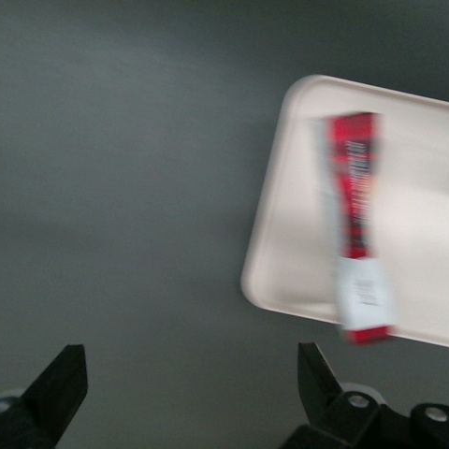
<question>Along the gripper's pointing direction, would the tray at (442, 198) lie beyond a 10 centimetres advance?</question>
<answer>yes</answer>
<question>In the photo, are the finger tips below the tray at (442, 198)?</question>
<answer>yes</answer>
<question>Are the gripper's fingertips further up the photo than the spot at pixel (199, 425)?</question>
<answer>yes</answer>
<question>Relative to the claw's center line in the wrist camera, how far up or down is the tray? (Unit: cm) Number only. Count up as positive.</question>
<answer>+4.6</answer>
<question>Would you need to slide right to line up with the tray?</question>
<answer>yes</answer>
